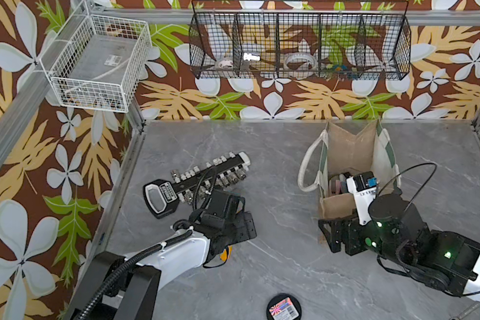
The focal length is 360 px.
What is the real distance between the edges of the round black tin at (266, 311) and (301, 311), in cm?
8.2
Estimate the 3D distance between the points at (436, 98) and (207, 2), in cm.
78.0
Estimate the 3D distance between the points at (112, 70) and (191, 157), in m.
0.37
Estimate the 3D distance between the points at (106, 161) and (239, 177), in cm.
40.1
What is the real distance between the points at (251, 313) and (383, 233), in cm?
44.5
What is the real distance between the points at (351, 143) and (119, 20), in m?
0.68
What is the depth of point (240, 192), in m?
1.04
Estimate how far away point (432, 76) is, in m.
1.13
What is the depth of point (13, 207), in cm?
71.0
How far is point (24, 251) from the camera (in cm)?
72.8
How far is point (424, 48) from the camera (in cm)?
103.9
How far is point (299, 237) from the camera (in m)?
0.95
